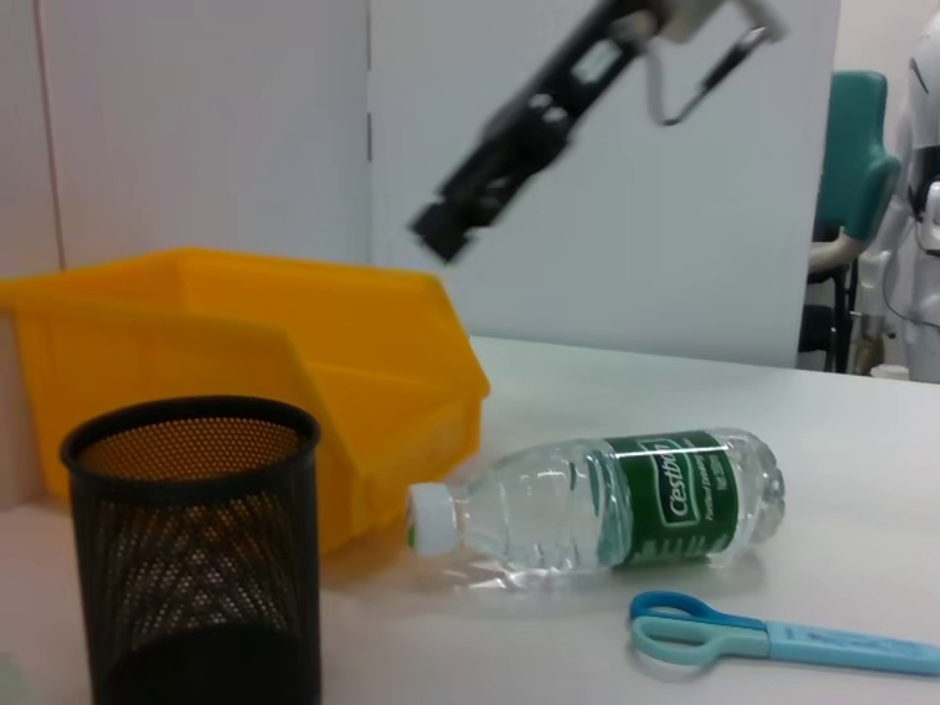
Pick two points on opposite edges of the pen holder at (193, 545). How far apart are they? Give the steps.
True size: about 7.7 cm
Edge pixels: (77, 551), (318, 549)
Apparent size = sqrt((318 - 77)^2 + (551 - 549)^2) = 241 px
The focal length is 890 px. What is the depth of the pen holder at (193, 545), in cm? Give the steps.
Depth = focal length * true size / apparent size = 890 * 7.7 / 241 = 28.4 cm
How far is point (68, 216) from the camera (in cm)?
49.2
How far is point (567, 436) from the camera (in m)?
0.596
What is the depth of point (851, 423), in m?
0.636
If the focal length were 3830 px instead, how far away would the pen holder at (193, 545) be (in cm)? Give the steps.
Depth = focal length * true size / apparent size = 3830 * 7.7 / 241 = 122.4 cm
